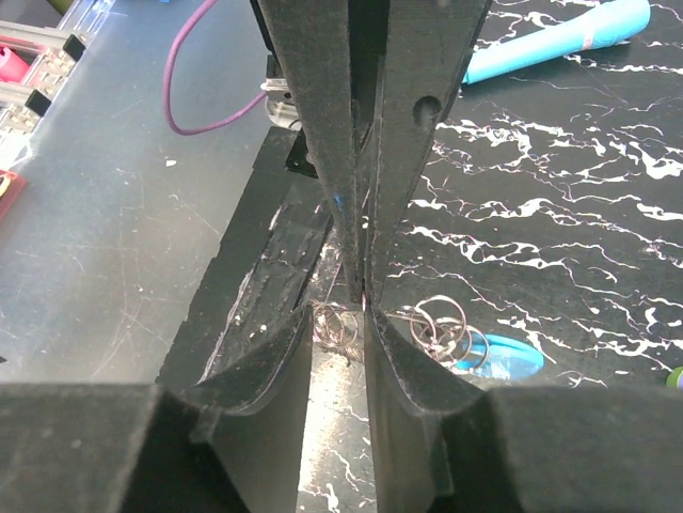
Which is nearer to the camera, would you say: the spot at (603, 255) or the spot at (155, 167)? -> The spot at (603, 255)
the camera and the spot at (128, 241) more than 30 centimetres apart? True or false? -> True
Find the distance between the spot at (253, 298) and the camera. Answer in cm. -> 47.7 centimetres
